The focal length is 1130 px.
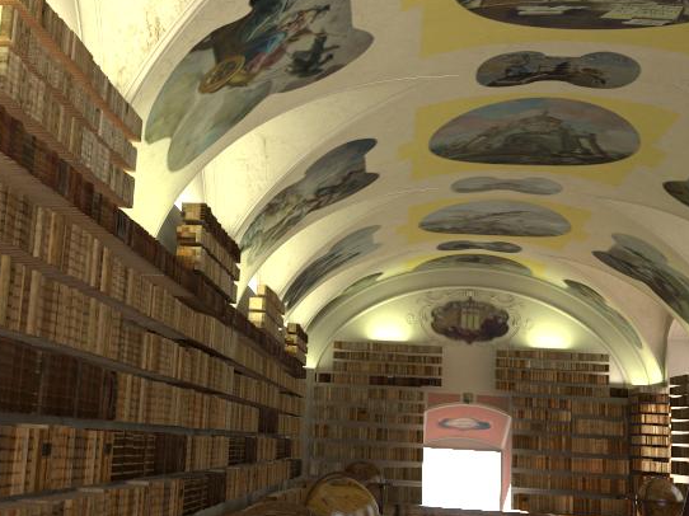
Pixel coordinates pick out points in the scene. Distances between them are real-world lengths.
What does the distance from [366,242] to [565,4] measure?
48.5ft

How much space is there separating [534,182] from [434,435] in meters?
15.4

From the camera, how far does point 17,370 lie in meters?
7.78

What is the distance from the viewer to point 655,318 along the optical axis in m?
34.0

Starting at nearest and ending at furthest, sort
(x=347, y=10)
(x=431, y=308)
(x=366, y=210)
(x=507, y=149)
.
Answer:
1. (x=347, y=10)
2. (x=507, y=149)
3. (x=366, y=210)
4. (x=431, y=308)

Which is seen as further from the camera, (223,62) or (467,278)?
(467,278)

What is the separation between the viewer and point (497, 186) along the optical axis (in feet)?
83.0

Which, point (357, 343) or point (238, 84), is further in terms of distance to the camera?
point (357, 343)

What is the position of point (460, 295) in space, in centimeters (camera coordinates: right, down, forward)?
(371, 118, 3661)

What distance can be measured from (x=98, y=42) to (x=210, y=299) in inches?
220

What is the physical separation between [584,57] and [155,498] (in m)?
8.95

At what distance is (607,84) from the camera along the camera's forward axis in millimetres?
17850

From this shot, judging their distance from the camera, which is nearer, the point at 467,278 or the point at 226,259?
the point at 226,259

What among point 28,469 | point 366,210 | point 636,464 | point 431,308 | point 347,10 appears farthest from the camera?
point 431,308

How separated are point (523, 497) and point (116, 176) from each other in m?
26.2

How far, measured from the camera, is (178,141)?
535 inches

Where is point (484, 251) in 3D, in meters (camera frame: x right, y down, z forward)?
(4.13, -0.22, 33.75)

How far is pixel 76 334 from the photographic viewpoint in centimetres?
932

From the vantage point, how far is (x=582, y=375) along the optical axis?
35244 millimetres

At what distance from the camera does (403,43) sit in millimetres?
15366

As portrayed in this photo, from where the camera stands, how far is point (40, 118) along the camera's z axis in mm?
8015

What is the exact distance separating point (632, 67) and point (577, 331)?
20.2 m

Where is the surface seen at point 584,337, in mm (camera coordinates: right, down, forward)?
(7507, 2473, 36274)
